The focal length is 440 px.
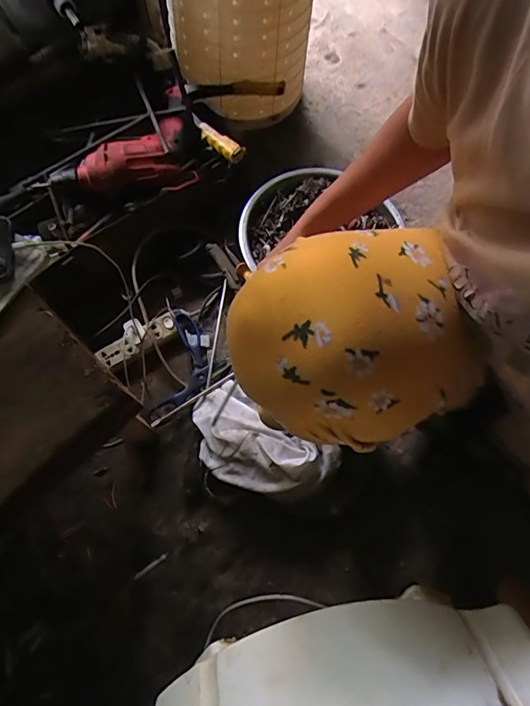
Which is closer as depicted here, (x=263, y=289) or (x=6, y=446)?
(x=263, y=289)

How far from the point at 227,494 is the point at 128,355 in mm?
293

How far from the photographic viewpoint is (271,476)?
0.646 metres

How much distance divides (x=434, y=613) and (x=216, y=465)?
1.223ft

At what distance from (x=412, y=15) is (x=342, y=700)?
135.4cm

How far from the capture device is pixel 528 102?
0.662 feet

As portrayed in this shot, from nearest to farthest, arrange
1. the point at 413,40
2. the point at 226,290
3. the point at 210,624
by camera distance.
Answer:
the point at 210,624
the point at 226,290
the point at 413,40

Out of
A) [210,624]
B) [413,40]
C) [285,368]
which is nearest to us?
[285,368]

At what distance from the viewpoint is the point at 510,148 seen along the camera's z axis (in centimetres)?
22.0

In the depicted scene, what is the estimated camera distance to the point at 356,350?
23.5cm

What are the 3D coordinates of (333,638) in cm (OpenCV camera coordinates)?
(5.7, 23.8, 36.5)

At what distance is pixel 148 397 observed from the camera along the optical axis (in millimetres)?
766

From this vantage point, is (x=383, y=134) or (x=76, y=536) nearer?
(x=383, y=134)

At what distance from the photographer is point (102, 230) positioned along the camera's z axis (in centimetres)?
73.0

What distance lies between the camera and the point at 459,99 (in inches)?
10.11

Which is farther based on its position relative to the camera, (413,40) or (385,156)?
(413,40)

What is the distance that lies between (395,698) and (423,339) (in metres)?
0.269

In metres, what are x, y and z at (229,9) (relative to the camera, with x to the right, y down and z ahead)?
(-0.061, -0.581, 0.741)

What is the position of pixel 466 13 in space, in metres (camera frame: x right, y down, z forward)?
(0.101, -0.171, 0.221)

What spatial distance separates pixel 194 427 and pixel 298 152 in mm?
655

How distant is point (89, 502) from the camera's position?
0.714 metres

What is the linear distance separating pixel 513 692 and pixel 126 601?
21.07 inches

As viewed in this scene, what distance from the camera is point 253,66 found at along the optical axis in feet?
2.733
